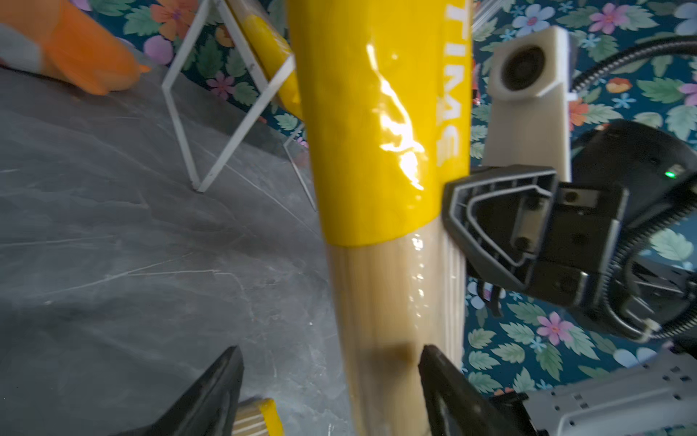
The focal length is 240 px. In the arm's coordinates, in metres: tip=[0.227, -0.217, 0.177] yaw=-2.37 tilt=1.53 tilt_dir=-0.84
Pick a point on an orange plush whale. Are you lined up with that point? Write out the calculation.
Orange plush whale: at (54, 43)
Spot straight below the gripper: below the picture
Gap right in the picture ≈ -0.255 m
Gap up in the picture ≈ 0.215 m
Picture right, in the arm's axes = (cos(yaw), sin(yaw)) = (cos(-2.37), sin(-2.37)) = (-0.717, -0.697)
Picture up, in the arm's axes = (-sin(yaw), cos(yaw)) = (0.697, -0.717)
Move = gap right * picture right + gap up * picture up = -0.255 * (-0.717, -0.697) + 0.215 * (0.697, -0.717) = (0.333, 0.024) m
Goal = tip + move = (0.227, -0.217) + (0.333, 0.024) = (0.560, -0.193) m
Distance to move = sqrt(0.333^2 + 0.024^2) = 0.334 m
Lined up (within 0.02 m)? 0.334 >= 0.02, so no
